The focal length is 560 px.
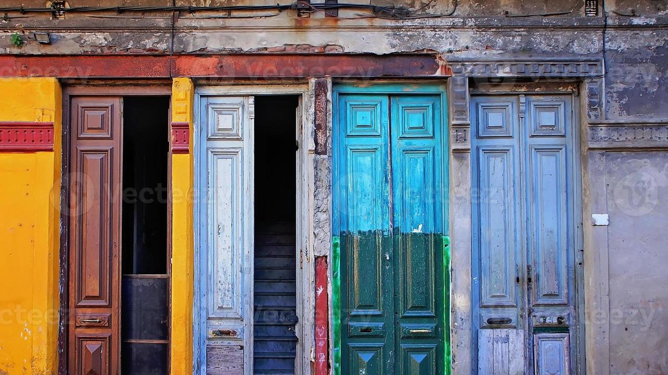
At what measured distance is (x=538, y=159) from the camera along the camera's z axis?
5383 millimetres

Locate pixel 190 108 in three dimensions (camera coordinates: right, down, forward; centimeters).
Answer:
(-133, -73, 516)

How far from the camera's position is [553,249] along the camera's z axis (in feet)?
17.4

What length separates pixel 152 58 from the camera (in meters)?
5.17

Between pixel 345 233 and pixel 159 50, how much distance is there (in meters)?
2.42

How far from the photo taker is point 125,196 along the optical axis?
214 inches

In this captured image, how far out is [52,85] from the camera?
508 cm

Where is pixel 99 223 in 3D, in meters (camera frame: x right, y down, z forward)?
(-2.21, 0.34, 5.19)

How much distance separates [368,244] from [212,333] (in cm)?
169

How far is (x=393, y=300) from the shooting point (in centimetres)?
519

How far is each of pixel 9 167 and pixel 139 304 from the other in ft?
5.64

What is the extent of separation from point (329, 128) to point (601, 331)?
10.1 feet

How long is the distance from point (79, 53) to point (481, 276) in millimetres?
4285

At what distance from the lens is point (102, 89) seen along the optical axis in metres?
5.26

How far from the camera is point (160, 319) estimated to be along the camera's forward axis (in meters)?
5.22

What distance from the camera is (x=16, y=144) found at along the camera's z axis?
16.4 ft

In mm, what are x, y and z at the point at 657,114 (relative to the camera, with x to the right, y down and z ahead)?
(2960, -668, 5194)

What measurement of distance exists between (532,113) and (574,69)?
53 centimetres
